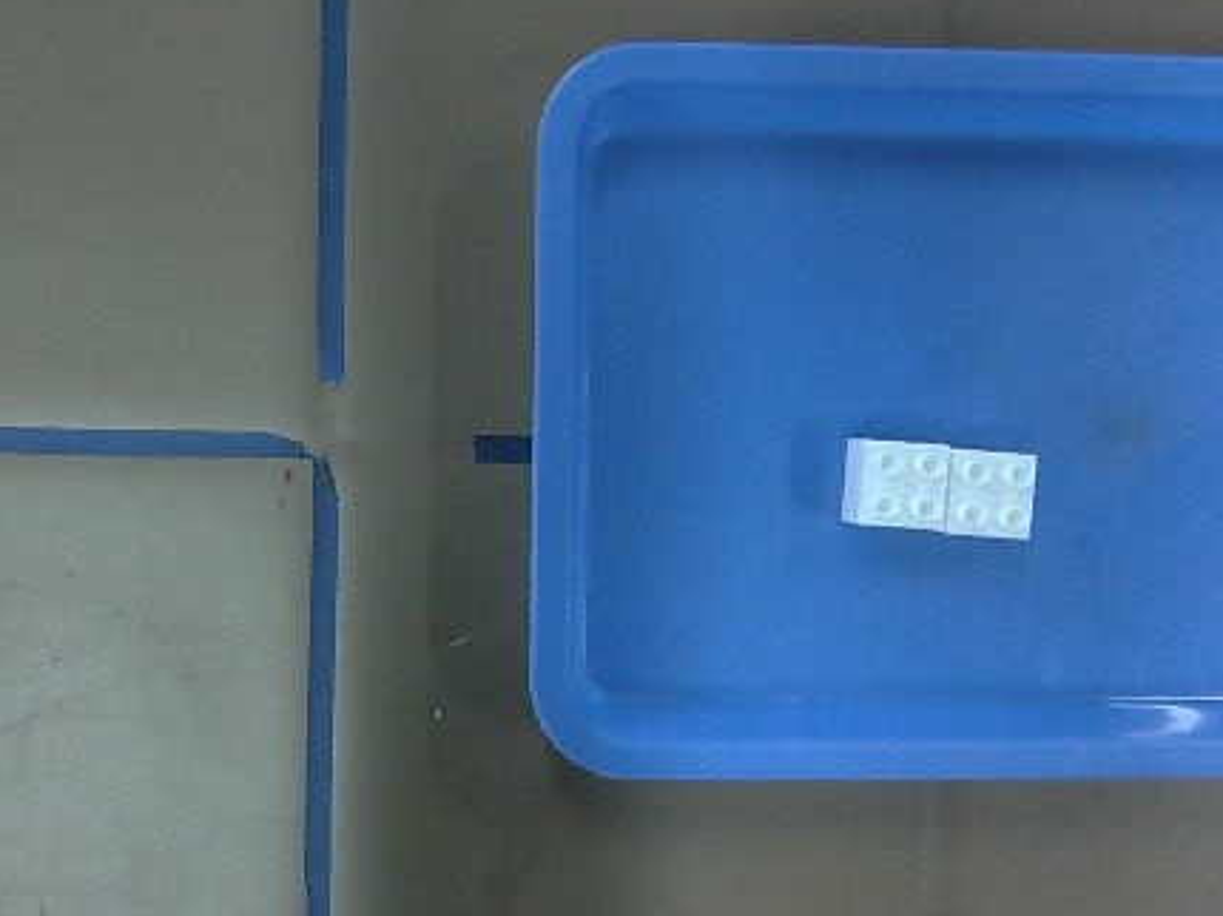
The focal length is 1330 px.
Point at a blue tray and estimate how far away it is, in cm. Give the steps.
Pixel: (806, 248)
Edges: (922, 52), (922, 778)
Span in the image = 778 - 52 = 726 px
Real span ~ 25.7 cm
Depth = focal length * real span / span in the image = 1330 * 25.7 / 726 = 47.1 cm
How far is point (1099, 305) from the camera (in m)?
0.502
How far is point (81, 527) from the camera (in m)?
0.497
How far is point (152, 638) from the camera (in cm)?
50.1
